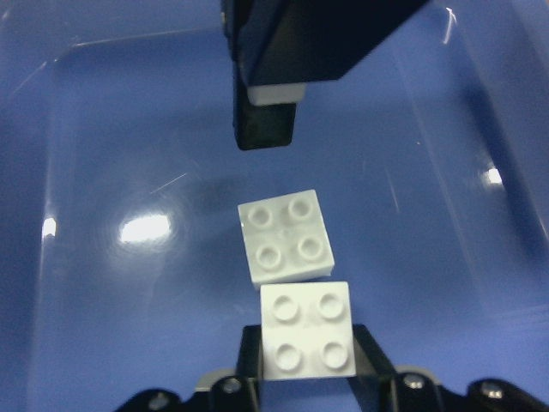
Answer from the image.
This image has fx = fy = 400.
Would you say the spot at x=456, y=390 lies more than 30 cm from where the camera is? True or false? false
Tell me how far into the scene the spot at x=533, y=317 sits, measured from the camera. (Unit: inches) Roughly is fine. 6 in
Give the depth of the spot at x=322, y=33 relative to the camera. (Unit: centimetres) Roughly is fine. 7 cm
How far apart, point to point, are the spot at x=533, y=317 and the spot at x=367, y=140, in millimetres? 100 mm
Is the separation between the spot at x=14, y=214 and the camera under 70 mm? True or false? false
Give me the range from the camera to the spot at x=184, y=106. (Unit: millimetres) 197 mm
